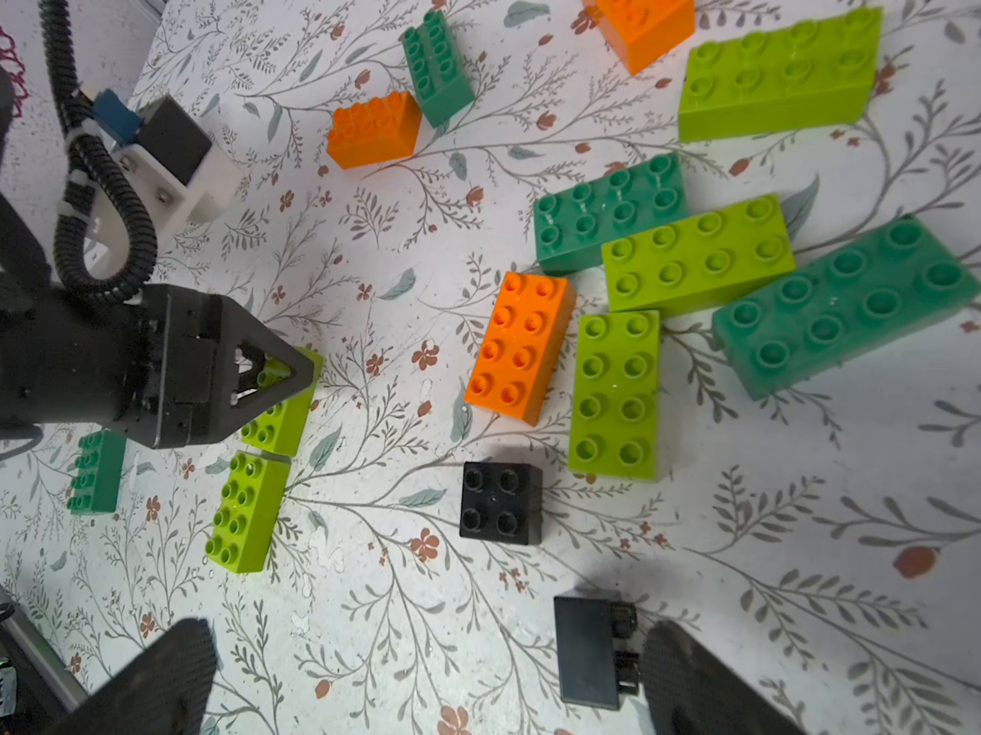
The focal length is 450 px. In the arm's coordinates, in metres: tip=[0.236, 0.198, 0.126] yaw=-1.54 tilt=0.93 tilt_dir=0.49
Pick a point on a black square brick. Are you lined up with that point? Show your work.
Black square brick: pixel (589, 650)
Where the gripper would land if lowered vertically: (550, 615)
Error right in the image ≈ 0.013 m
Error up in the image ≈ -0.009 m
Image right, in the arm's axes = (cos(yaw), sin(yaw)) = (cos(-1.54), sin(-1.54)) = (0.031, -1.000)
Image up, in the arm's axes = (-sin(yaw), cos(yaw)) = (1.000, 0.031)
Move = error right × image right + error up × image up = 0.013 × (0.031, -1.000) + (-0.009) × (1.000, 0.031) = (-0.009, -0.013) m
Goal = tip + move = (0.236, 0.198) + (-0.009, -0.013) = (0.227, 0.185) m
Distance to move = √((-0.009)² + (-0.013)²) = 0.016 m
Lined up (within 0.02 m)? 0.016 < 0.02, so yes
